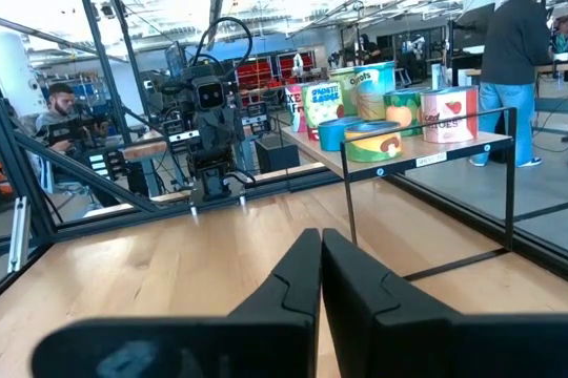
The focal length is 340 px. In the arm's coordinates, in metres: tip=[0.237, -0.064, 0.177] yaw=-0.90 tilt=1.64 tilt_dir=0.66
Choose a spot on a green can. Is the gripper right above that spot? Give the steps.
Green can: pixel (402, 100)
Where the gripper would land: below the image
Error right in the image ≈ 0.145 m
Error up in the image ≈ 0.369 m
Image right, in the arm's axes = (cos(yaw), sin(yaw)) = (cos(-0.90), sin(-0.90)) = (0.622, -0.783)
Image up, in the arm's axes = (-sin(yaw), cos(yaw)) = (0.783, 0.622)
Move = error right * image right + error up * image up = 0.145 * (0.622, -0.783) + 0.369 * (0.783, 0.622) = (0.379, 0.116) m
Goal = tip + move = (0.237, -0.064) + (0.379, 0.116) = (0.616, 0.052) m
Distance to move = sqrt(0.379^2 + 0.116^2) = 0.396 m
Lined up (within 0.02 m)? 0.396 >= 0.02, so no
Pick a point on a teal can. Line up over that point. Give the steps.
Teal can: pixel (331, 127)
Where the gripper would land: below the image
Error right in the image ≈ 0.044 m
Error up in the image ≈ 0.347 m
Image right, in the arm's axes = (cos(yaw), sin(yaw)) = (cos(-0.90), sin(-0.90)) = (0.622, -0.783)
Image up, in the arm's axes = (-sin(yaw), cos(yaw)) = (0.783, 0.622)
Move = error right * image right + error up * image up = 0.044 * (0.622, -0.783) + 0.347 * (0.783, 0.622) = (0.299, 0.181) m
Goal = tip + move = (0.237, -0.064) + (0.299, 0.181) = (0.536, 0.117) m
Distance to move = sqrt(0.299^2 + 0.181^2) = 0.350 m
Lined up before moving (within 0.02 m)? 0.350 >= 0.02, so no
